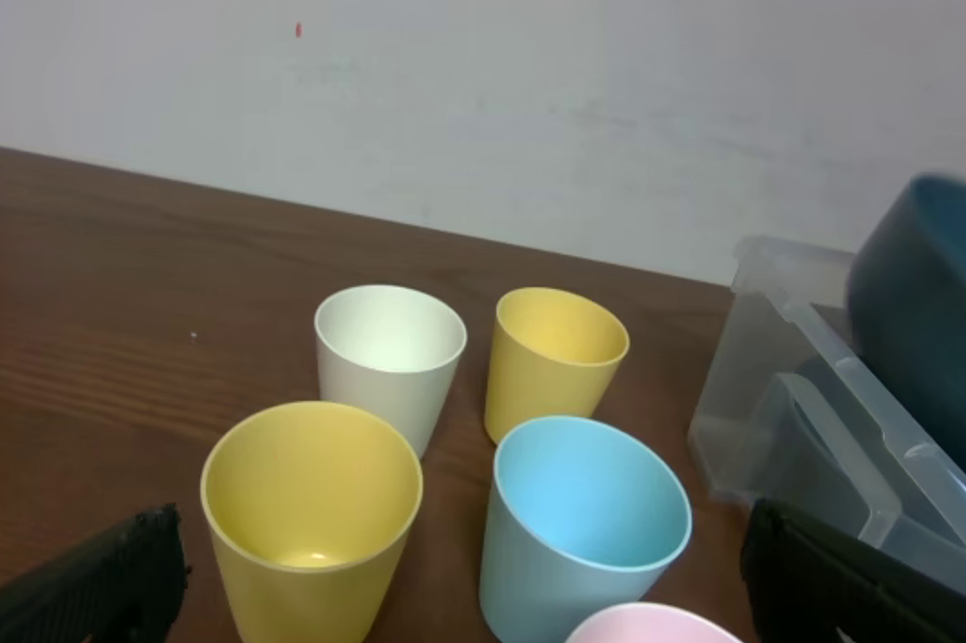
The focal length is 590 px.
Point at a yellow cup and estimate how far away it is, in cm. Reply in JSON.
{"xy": [558, 338], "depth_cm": 35.9}
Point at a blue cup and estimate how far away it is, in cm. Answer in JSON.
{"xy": [589, 513], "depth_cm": 27.1}
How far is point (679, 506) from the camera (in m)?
0.229
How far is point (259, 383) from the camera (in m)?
0.368
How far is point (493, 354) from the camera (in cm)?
32.9
